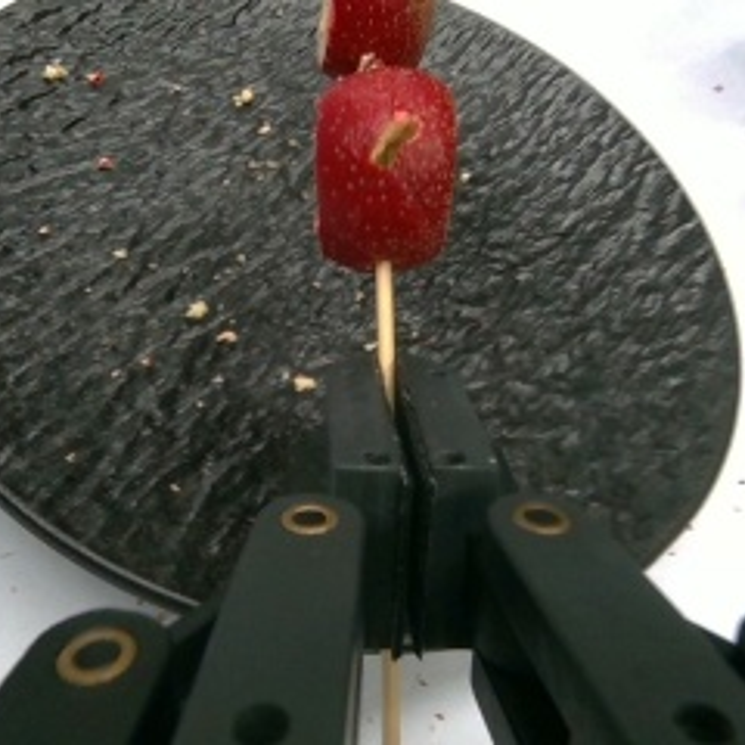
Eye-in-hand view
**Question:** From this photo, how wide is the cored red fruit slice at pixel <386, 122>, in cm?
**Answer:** Best guess: 2.0 centimetres.

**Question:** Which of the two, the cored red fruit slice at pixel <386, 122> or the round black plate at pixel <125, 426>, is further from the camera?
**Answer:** Farther: the round black plate

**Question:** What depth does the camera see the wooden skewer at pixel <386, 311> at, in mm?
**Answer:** 103 millimetres or so.

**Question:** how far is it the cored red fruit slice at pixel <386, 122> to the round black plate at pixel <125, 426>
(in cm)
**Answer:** About 7.5 centimetres, straight-line.

